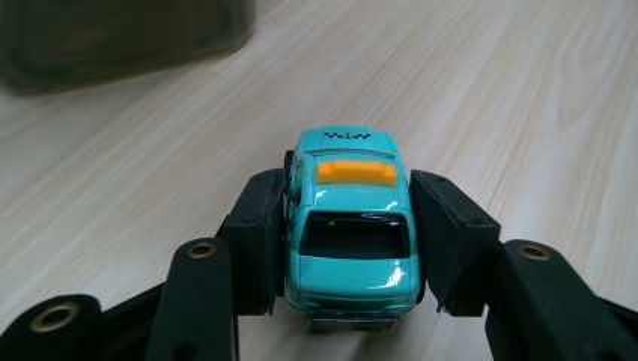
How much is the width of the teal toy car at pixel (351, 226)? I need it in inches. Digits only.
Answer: 1.2
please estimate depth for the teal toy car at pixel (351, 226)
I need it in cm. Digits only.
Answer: 7.5
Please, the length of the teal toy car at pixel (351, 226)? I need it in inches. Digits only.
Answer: 2.1
